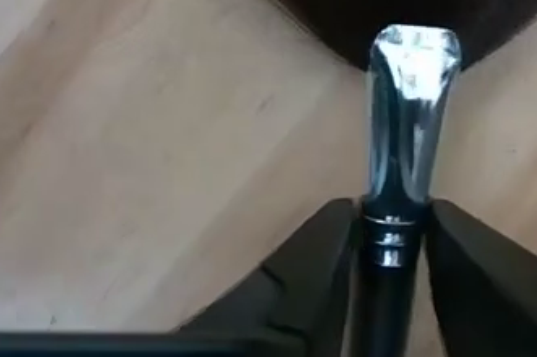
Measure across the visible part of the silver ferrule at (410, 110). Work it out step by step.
Physical size ≈ 4.0 cm
Opposite edges: (396, 261), (418, 27)
Size in pixels = √((418 − 396)² + (261 − 27)²) = 235 px
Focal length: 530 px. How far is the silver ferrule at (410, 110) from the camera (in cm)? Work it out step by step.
Depth = focal length × physical size ÷ size in pixels = 530 × 4.0 ÷ 235 = 9.0 cm
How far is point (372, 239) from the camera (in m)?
0.092
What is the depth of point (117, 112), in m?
0.086
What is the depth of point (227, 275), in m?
0.098
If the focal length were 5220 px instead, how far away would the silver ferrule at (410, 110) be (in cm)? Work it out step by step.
Depth = focal length × physical size ÷ size in pixels = 5220 × 4.0 ÷ 235 = 88.9 cm
